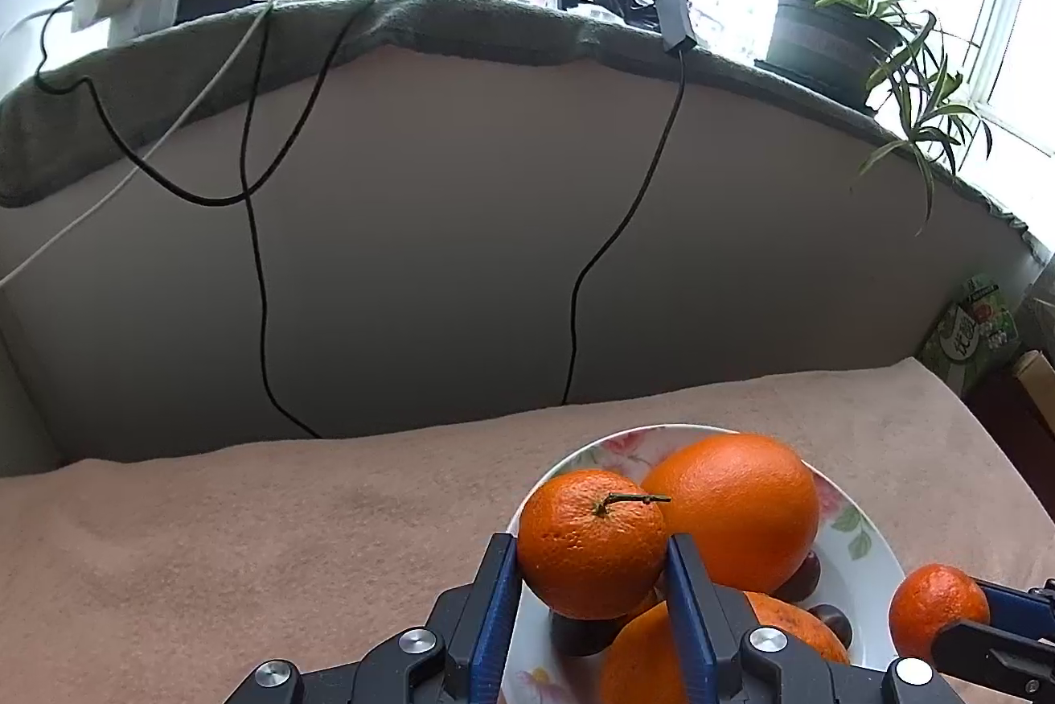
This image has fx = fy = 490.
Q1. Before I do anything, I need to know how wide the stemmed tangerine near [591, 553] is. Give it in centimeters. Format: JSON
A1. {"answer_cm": 3.3}

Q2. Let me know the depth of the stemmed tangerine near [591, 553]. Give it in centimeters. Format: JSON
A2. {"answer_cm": 10.2}

